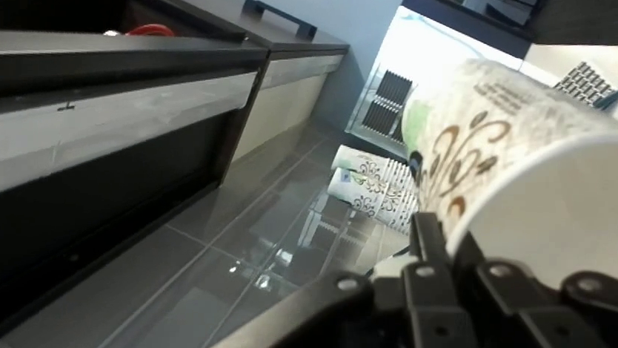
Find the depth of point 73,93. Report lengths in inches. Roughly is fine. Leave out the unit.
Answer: 22
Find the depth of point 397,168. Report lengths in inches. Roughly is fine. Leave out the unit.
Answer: 52
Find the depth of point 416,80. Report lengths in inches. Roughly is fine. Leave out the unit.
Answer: 84
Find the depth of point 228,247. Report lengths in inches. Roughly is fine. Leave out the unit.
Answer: 41
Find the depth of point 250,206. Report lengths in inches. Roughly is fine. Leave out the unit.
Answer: 50
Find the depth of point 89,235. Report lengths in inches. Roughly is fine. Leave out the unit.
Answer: 32
